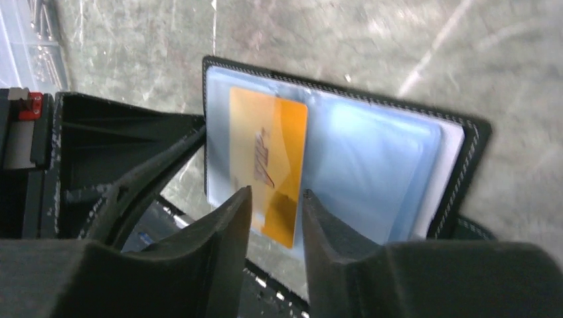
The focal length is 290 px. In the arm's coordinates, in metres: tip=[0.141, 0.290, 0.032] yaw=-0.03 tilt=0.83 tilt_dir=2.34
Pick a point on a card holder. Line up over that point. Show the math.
Card holder: at (464, 128)
Going straight down, the gripper lands at: (291, 185)
Error right in the picture ≈ 0.076 m
Error up in the picture ≈ 0.041 m
Picture right, in the arm's axes = (cos(yaw), sin(yaw)) = (cos(-0.03), sin(-0.03)) = (1.000, -0.030)
Picture up, in the arm's axes = (-sin(yaw), cos(yaw)) = (0.030, 1.000)
Move = error right × picture right + error up × picture up = 0.076 × (1.000, -0.030) + 0.041 × (0.030, 1.000) = (0.077, 0.039) m
New position = tip + move = (0.141, 0.290) + (0.077, 0.039) = (0.218, 0.329) m
Length of the move = √(0.077² + 0.039²) = 0.086 m
Lined up already (within 0.02 m)? 0.086 ≥ 0.02, so no
